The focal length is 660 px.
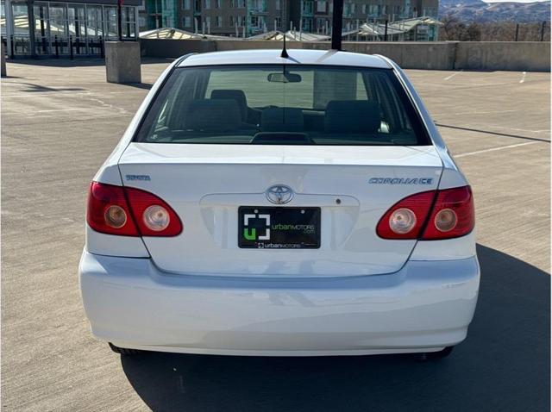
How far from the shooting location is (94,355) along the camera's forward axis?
362 centimetres

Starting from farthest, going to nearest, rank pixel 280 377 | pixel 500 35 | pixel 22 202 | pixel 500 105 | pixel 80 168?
pixel 500 35 > pixel 500 105 > pixel 80 168 > pixel 22 202 > pixel 280 377

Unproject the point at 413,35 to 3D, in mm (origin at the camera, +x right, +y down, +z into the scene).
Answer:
(13339, -16516, 64062)

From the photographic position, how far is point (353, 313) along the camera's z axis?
281cm

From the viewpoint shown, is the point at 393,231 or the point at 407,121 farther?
the point at 407,121

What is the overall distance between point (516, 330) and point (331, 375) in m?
1.29

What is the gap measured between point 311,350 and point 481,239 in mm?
3273

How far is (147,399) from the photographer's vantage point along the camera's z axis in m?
3.21

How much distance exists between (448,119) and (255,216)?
12725 mm

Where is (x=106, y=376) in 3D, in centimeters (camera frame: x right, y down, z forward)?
(-87, 88, 340)

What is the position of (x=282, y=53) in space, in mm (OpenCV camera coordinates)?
(41, -970, 4211)

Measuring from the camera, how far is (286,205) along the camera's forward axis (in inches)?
111

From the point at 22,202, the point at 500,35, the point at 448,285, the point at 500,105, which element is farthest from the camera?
the point at 500,35

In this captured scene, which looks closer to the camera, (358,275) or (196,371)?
(358,275)

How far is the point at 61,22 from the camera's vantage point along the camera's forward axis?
39.9m

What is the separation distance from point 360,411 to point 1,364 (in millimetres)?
1908

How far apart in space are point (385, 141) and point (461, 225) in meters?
0.69

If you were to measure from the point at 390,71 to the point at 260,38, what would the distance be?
44275 mm

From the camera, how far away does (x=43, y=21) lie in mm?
39031

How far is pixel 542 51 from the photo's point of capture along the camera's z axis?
3075cm

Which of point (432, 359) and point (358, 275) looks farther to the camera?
point (432, 359)

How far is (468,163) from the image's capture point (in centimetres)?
936

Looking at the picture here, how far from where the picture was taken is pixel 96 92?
19156 millimetres
